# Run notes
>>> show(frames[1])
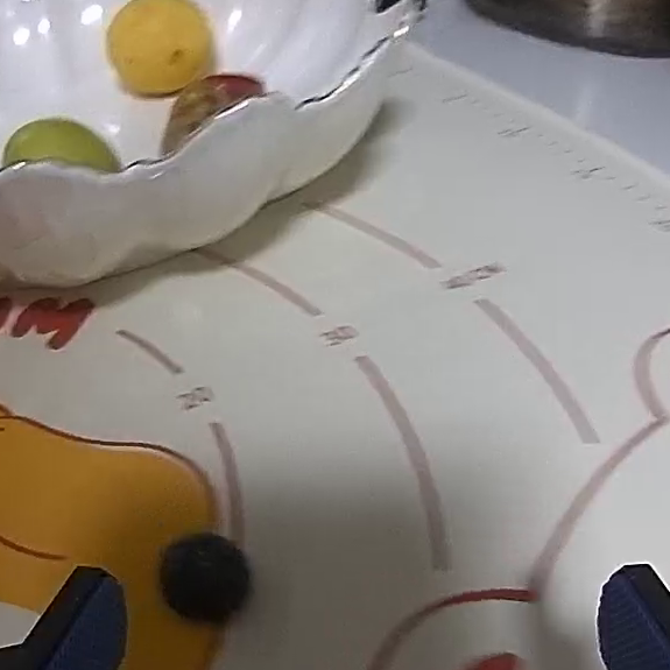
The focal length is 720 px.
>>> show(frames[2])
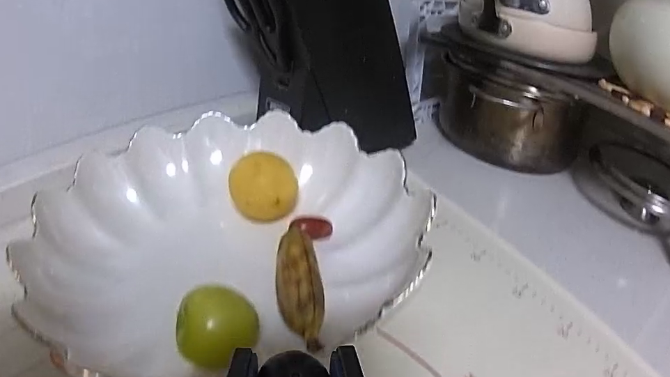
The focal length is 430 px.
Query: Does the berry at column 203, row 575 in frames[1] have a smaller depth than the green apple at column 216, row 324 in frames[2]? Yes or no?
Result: yes
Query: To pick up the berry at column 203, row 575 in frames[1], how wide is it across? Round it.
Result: roughly 2cm
